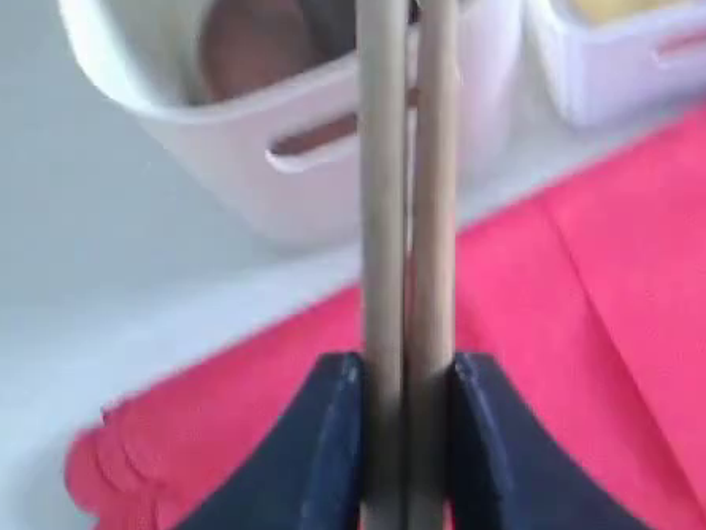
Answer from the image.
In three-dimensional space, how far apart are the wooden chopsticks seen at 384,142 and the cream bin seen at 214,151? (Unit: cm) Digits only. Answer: 20.3
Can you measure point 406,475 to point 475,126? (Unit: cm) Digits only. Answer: 24.5
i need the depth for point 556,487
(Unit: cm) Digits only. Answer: 8.1
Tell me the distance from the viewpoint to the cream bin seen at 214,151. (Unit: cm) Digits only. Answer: 29.4
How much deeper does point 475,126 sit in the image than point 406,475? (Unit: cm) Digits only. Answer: 22.3
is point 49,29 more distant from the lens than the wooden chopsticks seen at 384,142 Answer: Yes
